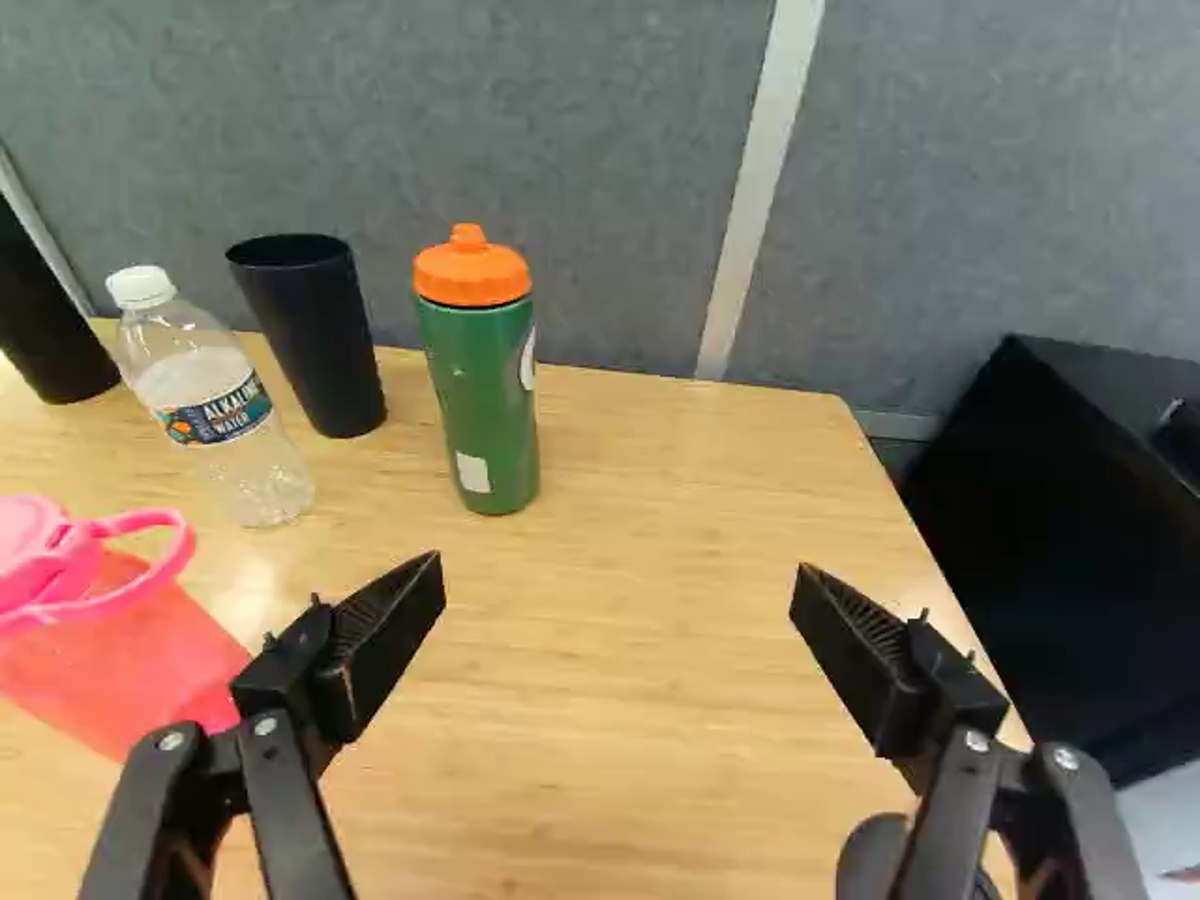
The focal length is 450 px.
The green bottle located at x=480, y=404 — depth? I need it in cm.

30.7 cm

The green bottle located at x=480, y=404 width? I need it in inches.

2.7 in

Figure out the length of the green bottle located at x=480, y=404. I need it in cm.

21.5 cm

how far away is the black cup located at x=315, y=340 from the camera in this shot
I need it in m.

0.369 m

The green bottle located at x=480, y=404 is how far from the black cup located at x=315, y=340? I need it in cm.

18.0 cm

